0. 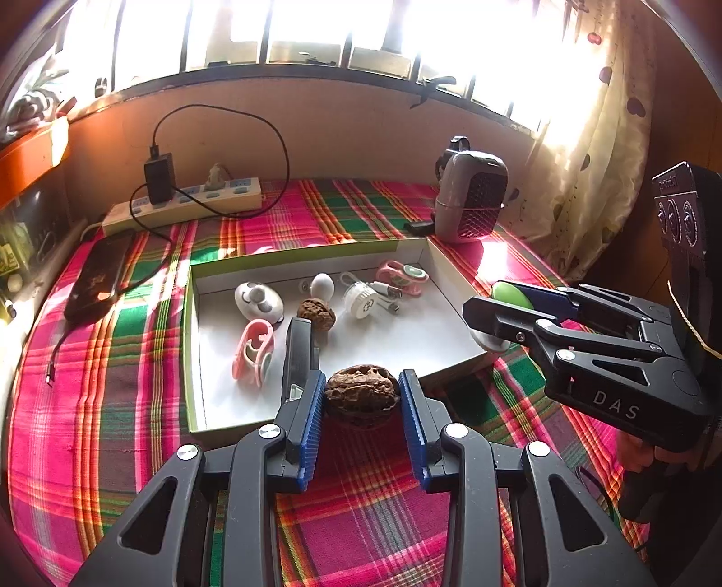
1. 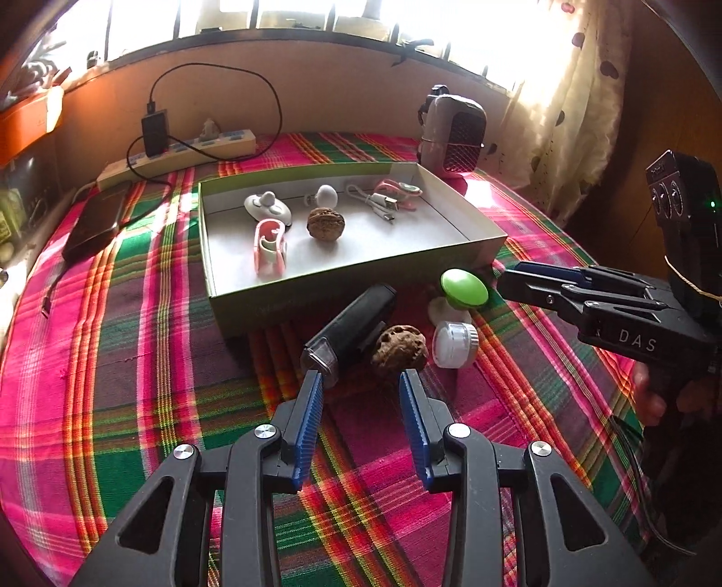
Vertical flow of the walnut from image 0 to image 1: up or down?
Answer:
up
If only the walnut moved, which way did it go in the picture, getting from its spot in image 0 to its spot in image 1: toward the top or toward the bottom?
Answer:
toward the top
